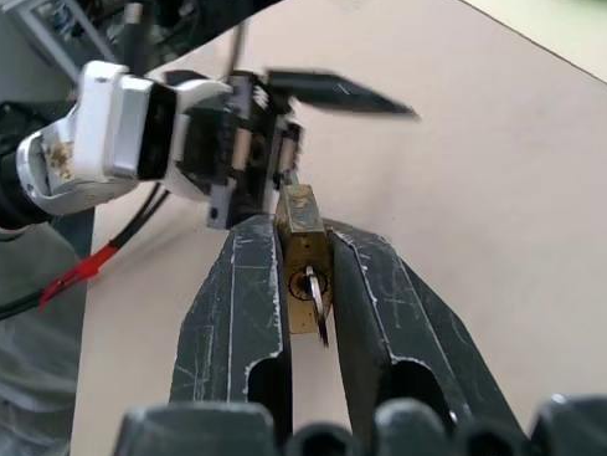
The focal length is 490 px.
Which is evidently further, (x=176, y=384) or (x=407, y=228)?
(x=407, y=228)

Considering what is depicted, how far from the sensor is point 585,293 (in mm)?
238

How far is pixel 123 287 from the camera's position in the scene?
1.138 ft

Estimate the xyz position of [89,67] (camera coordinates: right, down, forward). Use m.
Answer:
(-0.099, -0.075, 0.220)

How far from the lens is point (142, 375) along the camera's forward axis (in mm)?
289

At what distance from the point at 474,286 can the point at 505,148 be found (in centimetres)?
10.8

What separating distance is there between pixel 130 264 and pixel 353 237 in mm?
306

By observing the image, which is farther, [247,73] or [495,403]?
[247,73]

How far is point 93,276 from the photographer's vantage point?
36.3cm

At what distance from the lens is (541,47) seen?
38.0 centimetres

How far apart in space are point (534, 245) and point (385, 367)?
228 mm

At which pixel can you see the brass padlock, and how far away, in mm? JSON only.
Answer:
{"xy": [301, 241], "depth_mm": 93}

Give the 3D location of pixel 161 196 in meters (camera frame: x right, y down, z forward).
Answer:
(-0.115, -0.025, 0.393)

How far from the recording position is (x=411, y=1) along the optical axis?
1.646ft

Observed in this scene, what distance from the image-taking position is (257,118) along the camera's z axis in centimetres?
22.5

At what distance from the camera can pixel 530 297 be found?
0.245m

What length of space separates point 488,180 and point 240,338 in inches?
10.70

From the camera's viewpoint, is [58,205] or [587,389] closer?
[587,389]
